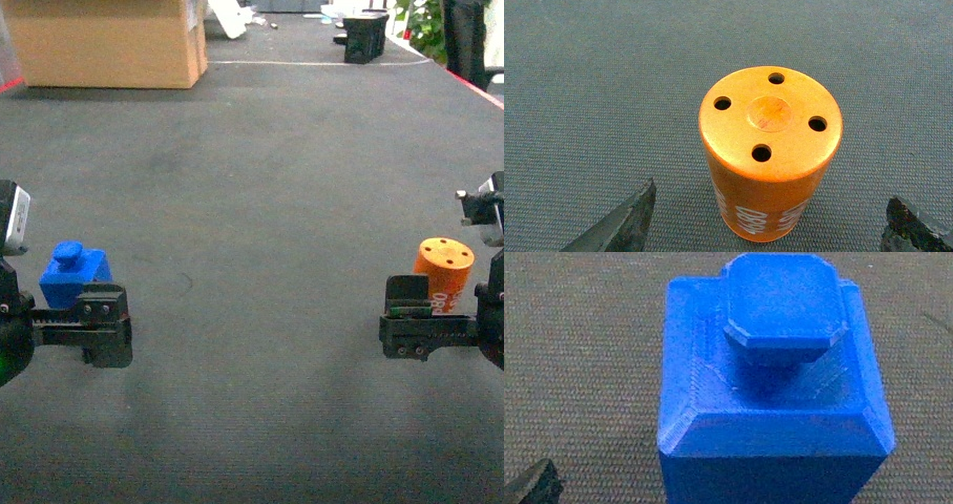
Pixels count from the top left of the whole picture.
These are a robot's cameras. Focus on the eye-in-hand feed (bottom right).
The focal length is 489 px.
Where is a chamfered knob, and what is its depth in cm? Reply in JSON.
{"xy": [772, 411], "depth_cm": 9.0}
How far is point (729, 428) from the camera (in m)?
0.089
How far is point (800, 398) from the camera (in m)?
0.092
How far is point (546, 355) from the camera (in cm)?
18.6
